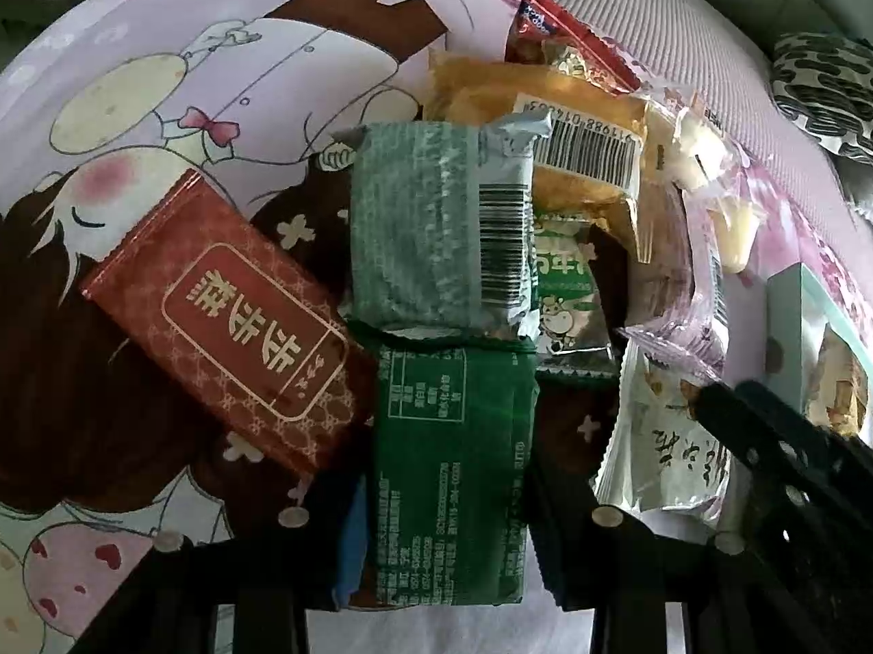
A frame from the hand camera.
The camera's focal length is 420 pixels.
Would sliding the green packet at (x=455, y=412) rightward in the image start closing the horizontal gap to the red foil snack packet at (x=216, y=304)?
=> no
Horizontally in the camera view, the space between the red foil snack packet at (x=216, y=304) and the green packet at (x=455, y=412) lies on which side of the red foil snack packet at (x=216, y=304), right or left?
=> right
